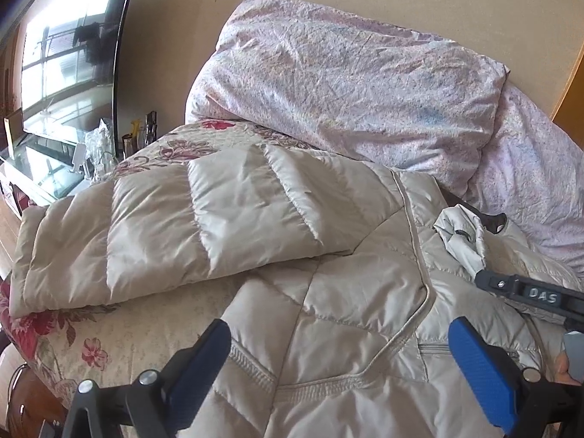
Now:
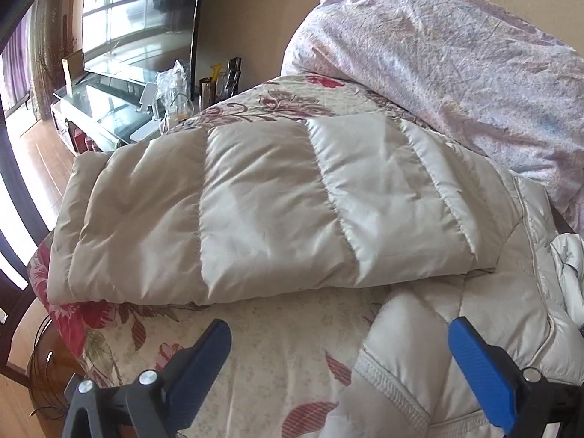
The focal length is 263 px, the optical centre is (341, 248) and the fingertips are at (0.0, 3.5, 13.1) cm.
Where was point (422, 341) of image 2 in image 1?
[261, 314]
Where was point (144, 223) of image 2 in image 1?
[72, 253]
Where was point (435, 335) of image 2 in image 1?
[276, 309]
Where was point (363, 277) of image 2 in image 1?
[212, 270]
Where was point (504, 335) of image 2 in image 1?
[358, 307]
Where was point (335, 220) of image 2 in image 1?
[196, 232]
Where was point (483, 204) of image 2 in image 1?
[347, 201]
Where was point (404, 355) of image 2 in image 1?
[243, 324]
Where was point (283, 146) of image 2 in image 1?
[164, 185]
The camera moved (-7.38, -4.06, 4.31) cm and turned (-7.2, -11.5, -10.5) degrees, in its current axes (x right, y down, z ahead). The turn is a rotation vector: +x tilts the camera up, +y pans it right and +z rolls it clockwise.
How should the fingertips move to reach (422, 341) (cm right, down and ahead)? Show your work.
Match in image 1: (261, 314)
Lens distortion: too large to triangulate
Depth by eye ≈ 14.7 cm
Right of the camera ≈ 4.9 cm
Down from the camera ≈ 5.6 cm
From the fingertips = (right, down, depth) − fingertips = (4.9, 5.6, 14.7) − (0.0, 3.5, 13.1) = (4.9, 2.1, 1.6) cm
If I closed now, would that point be between the fingertips? no
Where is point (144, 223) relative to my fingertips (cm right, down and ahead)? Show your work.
Match in image 1: (72, 253)
Lens distortion: too large to triangulate
Depth by eye ≈ 14.1 cm
Right of the camera ≈ -13.3 cm
Down from the camera ≈ -1.7 cm
From the fingertips = (right, down, depth) − fingertips = (-13.3, -1.7, 14.1) − (0.0, 3.5, 13.1) = (-13.3, -5.2, 1.0) cm
If I closed now, would that point be between the fingertips? no
